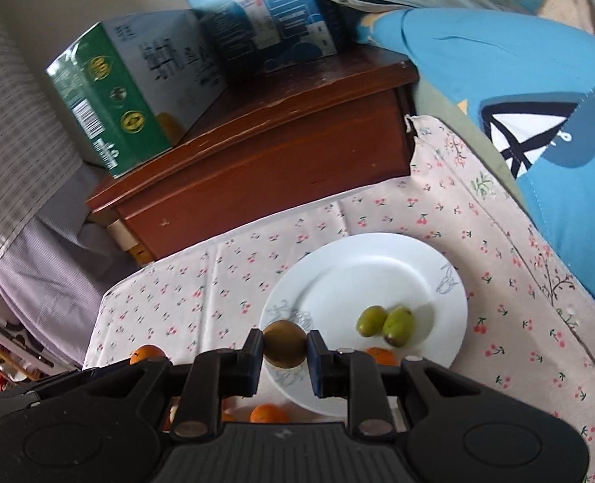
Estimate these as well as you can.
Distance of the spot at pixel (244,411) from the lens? 26.1cm.
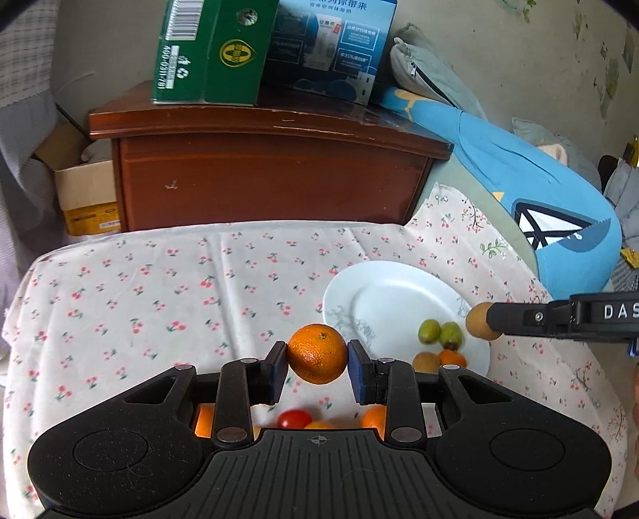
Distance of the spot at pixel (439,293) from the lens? 36.9cm.
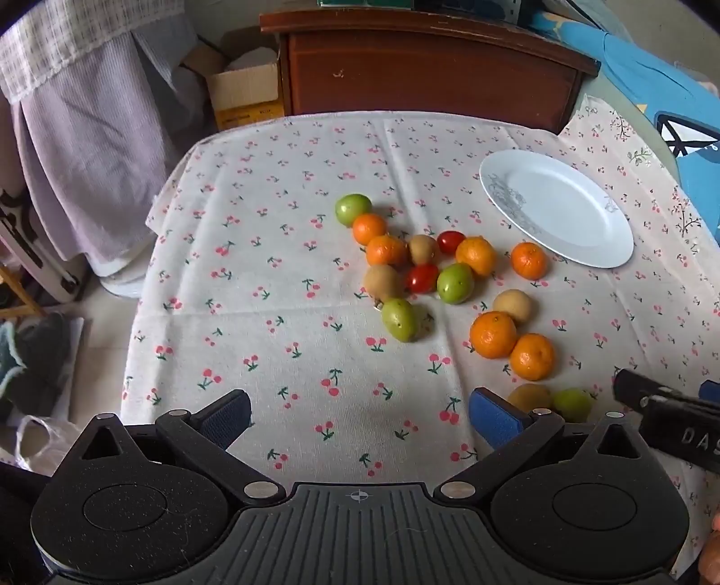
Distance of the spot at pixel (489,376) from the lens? 21.4cm.
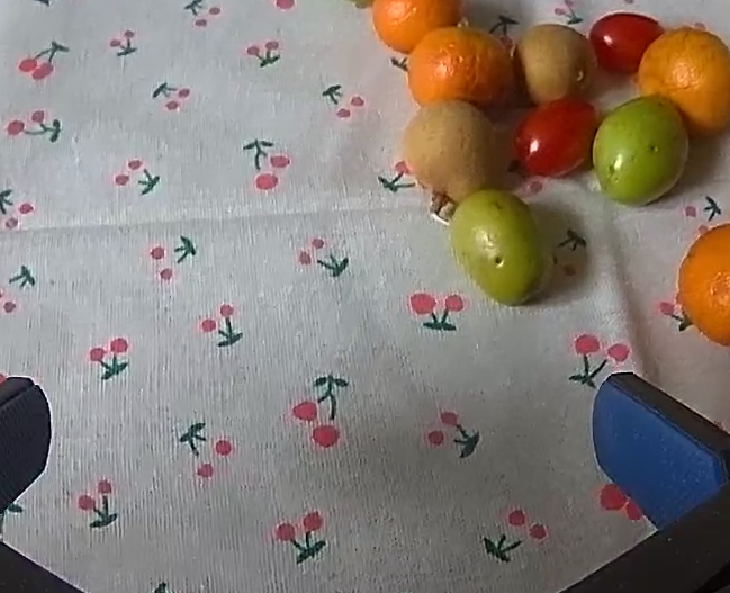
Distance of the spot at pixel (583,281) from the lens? 22.3cm.
